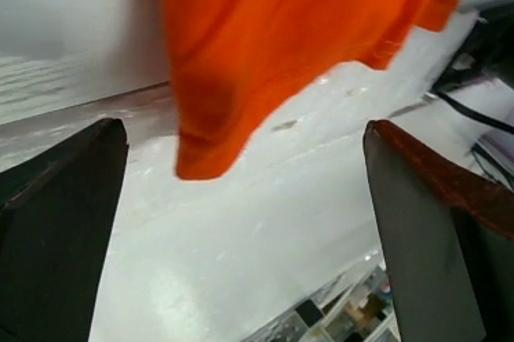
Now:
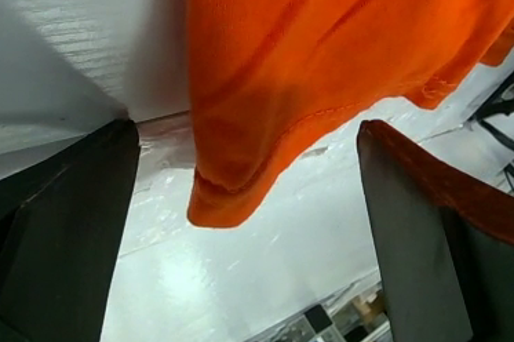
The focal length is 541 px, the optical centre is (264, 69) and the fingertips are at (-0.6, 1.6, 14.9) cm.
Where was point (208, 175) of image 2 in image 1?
[189, 129]
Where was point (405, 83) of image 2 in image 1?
[356, 44]
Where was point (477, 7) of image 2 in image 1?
out of view
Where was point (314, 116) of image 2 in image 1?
[278, 78]
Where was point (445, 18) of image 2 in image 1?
out of view
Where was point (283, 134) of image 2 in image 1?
[252, 94]
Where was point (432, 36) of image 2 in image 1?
out of view
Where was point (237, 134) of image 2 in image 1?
[211, 88]
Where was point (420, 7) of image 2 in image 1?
out of view
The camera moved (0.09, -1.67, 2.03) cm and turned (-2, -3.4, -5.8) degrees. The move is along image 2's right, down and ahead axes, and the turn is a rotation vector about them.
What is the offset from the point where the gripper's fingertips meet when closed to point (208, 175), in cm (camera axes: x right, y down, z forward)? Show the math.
Match in image 1: (189, 129)
Lens distortion: small
Corrected for the turn = (189, 129) rotated by (2, 3.4, 5.8) degrees = (217, 103)
Disparity in y = 103 - 175 = -72 px
Pixels from centre = 103 - 69 = 34 px
Depth = (focal length × move down - pixels from centre × move ahead) / disparity = (541 × (-1.67) - 34 × 2.03) / (-72) = (-903.47 - 69.02) / (-72) = -972.49 / (-72) = 13.5 cm
Right of the camera = (x - centre x) × depth / focal length = (208 - 264) × 13.5 / 541 = -1.4 cm
Down from the camera = (y - centre y) × depth / focal length = (175 - 69) × 13.5 / 541 = 2.6 cm
From the fingertips = (right, down, depth) - fingertips = (-1.4, 2.6, 13.5) - (-0.6, 1.6, 14.9) = (-0.8, 1.0, -1.4) cm
Between the fingers? yes
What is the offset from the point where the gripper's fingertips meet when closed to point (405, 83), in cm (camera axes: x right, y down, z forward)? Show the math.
Match in image 1: (356, 44)
Lens distortion: small
Corrected for the turn = (356, 44) rotated by (2, 3.4, 5.8) degrees = (393, 36)
Disparity in y = 36 - 83 = -47 px
Pixels from centre = 36 - 69 = -33 px
Depth = (focal length × move down - pixels from centre × move ahead) / disparity = (541 × (-1.67) - (-33) × 2.03) / (-47) = (-903.47 - (-66.99)) / (-47) = -836.48 / (-47) = 17.8 cm
Right of the camera = (x - centre x) × depth / focal length = (405 - 264) × 17.8 / 541 = 4.6 cm
Down from the camera = (y - centre y) × depth / focal length = (83 - 69) × 17.8 / 541 = 0.5 cm
From the fingertips = (right, down, depth) - fingertips = (4.6, 0.5, 17.8) - (-0.6, 1.6, 14.9) = (5.2, -1.1, 2.9) cm
Between the fingers? no
